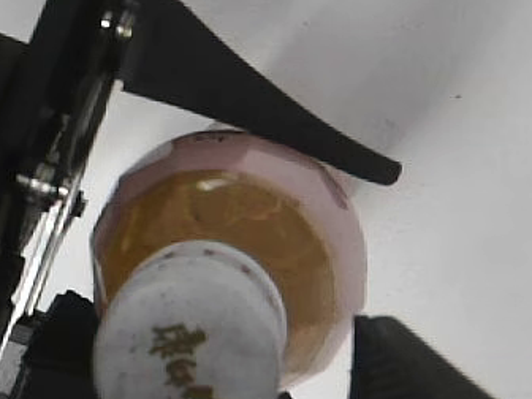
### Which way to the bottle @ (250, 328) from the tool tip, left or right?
right

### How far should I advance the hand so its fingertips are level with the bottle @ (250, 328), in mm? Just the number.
5

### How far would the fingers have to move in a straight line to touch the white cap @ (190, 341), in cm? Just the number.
0.7

